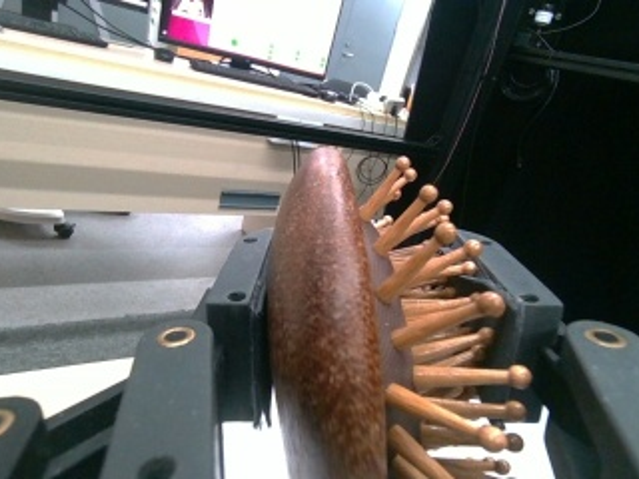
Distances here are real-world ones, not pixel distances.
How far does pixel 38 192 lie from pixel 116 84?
0.366 metres

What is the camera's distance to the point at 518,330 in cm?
8.2

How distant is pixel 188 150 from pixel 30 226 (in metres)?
0.842

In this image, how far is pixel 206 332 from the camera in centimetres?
7.5

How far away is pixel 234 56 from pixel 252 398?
160.9cm

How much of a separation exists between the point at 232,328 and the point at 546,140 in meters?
1.388

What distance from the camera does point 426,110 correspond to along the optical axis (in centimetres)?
126.0

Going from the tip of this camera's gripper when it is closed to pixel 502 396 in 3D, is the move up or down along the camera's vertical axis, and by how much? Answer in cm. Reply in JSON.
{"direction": "down", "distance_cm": 2.3}

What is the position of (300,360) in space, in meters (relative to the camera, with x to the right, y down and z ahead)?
(-0.003, 0.019, 0.070)

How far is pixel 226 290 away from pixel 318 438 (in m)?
0.033

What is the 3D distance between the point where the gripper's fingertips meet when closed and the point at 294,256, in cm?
3.6

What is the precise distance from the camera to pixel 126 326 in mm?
1312

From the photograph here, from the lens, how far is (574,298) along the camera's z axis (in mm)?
1204

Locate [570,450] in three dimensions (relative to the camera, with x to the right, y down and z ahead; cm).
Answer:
(4.2, 3.5, 7.1)

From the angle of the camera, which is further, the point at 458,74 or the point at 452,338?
the point at 458,74

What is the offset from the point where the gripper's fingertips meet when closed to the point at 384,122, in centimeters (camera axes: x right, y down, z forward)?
(22.1, -42.3, 142.7)

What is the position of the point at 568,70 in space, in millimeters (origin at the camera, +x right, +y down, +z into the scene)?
(647, -439, 1119)

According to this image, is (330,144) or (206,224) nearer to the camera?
(330,144)

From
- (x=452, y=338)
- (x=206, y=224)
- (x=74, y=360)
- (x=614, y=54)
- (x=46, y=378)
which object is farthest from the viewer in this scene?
(x=206, y=224)

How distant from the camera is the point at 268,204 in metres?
1.491

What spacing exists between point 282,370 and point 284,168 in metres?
1.399

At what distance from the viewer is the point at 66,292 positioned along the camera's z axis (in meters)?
1.368

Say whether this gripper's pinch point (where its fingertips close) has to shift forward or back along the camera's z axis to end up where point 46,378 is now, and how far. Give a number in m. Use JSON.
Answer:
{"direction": "forward", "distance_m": 0.224}

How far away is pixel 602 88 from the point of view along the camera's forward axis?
1.105 metres

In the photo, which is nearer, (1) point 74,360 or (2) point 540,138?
(1) point 74,360

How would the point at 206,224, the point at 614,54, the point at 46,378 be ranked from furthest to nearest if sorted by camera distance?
the point at 206,224, the point at 614,54, the point at 46,378

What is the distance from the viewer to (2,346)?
44.43 inches
